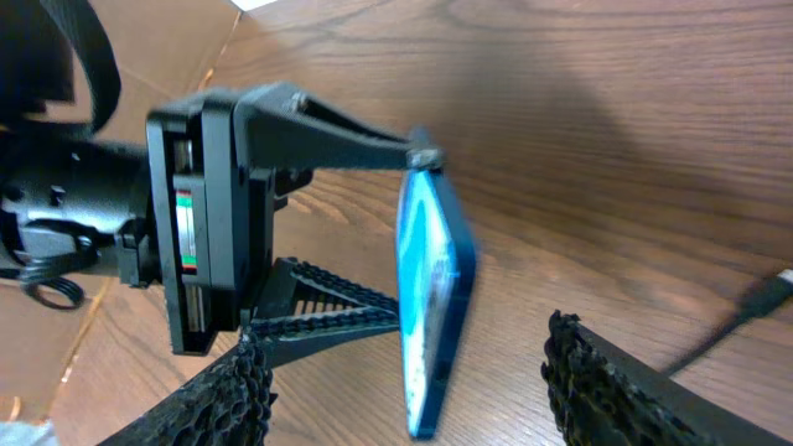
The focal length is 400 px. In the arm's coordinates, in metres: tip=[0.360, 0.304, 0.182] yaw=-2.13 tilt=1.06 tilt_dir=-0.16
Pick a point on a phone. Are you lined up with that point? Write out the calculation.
Phone: at (436, 252)
Where the gripper would land, going straight down: (441, 380)
Gap right in the picture ≈ 0.006 m
Gap up in the picture ≈ 0.034 m
Picture right, in the arm's axes = (cos(yaw), sin(yaw)) = (cos(-2.13), sin(-2.13)) = (-0.531, -0.848)
Picture up, in the arm's axes = (-sin(yaw), cos(yaw)) = (0.848, -0.531)
Move = gap right × picture right + gap up × picture up = 0.006 × (-0.531, -0.848) + 0.034 × (0.848, -0.531) = (0.026, -0.023) m
Target = tip + move = (0.360, 0.304) + (0.026, -0.023) = (0.386, 0.281) m
Length of the move = √(0.026² + (-0.023)²) = 0.035 m
Lined up (within 0.02 m)? 0.035 ≥ 0.02, so no
